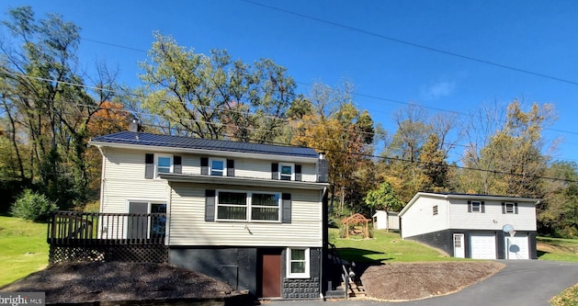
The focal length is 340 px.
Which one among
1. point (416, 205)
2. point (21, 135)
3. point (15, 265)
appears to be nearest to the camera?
point (15, 265)

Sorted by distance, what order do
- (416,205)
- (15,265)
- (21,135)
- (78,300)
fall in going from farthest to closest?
(21,135) → (416,205) → (15,265) → (78,300)

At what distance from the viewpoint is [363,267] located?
58.8 feet

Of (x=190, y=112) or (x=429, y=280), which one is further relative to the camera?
(x=190, y=112)

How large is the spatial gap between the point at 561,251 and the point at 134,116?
42023 millimetres

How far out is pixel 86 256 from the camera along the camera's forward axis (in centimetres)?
1338

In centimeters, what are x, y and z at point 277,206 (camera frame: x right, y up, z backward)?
(-49, -234, -1517)

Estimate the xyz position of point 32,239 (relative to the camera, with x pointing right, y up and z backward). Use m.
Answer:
(-15.32, -5.16, -20.57)

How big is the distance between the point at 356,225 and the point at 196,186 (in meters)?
23.3

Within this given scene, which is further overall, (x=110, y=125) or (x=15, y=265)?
(x=110, y=125)

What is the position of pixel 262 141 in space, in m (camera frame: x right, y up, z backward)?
(-2.66, 1.20, -34.37)

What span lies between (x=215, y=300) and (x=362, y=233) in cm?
2063

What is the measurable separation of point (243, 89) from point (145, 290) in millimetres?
27796

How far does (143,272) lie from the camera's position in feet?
42.1

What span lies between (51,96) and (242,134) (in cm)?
1816

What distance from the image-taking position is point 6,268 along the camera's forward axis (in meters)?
14.3

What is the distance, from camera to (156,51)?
108ft

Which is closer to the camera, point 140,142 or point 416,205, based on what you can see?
point 140,142

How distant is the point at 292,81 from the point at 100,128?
20.9m

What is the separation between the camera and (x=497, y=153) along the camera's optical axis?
37.4 meters

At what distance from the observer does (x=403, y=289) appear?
1510 cm

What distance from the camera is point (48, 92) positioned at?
3234 cm

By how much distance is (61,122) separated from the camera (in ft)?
115
